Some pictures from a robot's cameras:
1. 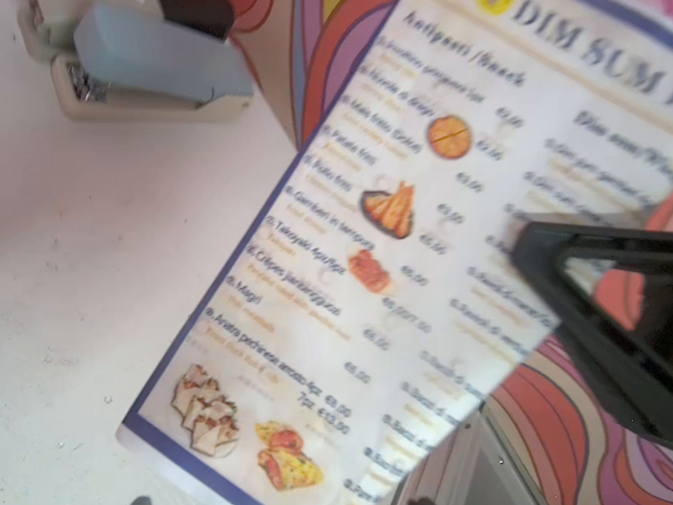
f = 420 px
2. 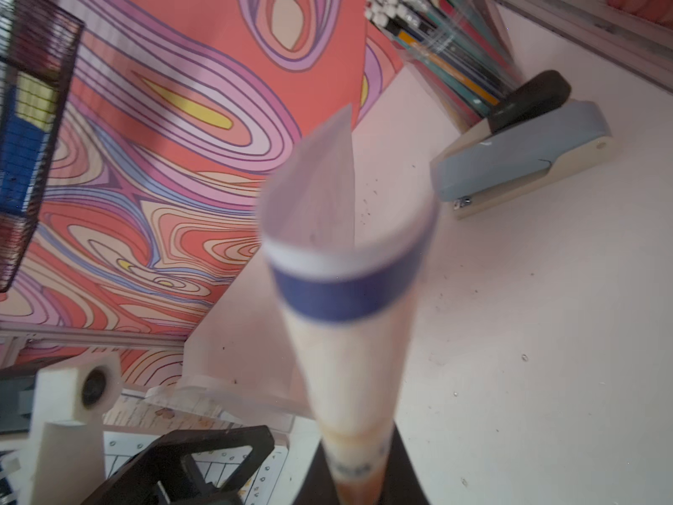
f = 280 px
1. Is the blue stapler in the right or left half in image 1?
Left
